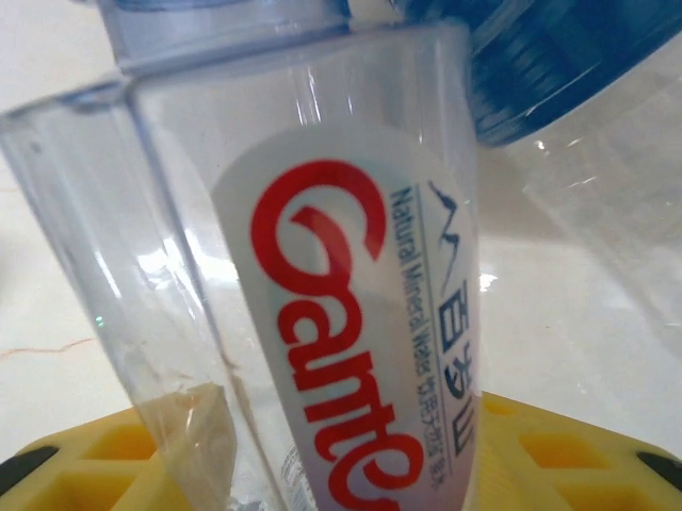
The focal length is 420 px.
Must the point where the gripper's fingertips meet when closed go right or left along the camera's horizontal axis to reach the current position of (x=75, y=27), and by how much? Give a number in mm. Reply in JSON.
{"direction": "left", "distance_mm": 77}

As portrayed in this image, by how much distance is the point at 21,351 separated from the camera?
0.17m

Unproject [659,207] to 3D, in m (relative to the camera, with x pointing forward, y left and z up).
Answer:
(0.122, -0.094, 0.014)

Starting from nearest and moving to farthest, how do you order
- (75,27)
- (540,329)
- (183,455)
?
(183,455) → (75,27) → (540,329)

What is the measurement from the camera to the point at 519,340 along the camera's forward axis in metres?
0.14

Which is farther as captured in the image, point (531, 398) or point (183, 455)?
point (531, 398)

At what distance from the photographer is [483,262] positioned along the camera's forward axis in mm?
133

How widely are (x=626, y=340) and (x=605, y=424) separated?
0.04m

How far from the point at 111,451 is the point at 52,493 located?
1.3cm

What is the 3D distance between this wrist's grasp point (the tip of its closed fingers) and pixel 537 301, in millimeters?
79

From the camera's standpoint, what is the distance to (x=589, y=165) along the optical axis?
4.68 inches

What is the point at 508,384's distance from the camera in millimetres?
151

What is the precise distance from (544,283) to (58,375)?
191 mm

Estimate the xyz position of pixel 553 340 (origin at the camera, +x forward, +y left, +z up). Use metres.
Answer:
(0.142, -0.073, -0.029)

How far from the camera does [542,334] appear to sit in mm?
141

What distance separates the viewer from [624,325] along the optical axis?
0.14 metres

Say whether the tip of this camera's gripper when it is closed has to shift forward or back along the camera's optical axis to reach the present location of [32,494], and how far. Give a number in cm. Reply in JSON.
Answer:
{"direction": "back", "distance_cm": 4.0}

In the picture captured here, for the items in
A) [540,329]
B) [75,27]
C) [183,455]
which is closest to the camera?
[183,455]

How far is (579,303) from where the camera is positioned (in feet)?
0.44

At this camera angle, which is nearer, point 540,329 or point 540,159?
point 540,159

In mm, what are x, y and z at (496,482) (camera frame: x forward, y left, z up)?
(64, -24, -35)

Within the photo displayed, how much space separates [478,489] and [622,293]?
98 millimetres

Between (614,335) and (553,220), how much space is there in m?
0.05

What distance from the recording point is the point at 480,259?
0.436 ft

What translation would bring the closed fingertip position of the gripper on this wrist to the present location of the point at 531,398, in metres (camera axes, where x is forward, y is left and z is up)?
(0.058, -0.069, -0.019)

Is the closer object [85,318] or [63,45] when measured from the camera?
[63,45]

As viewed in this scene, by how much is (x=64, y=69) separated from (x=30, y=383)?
0.13 m
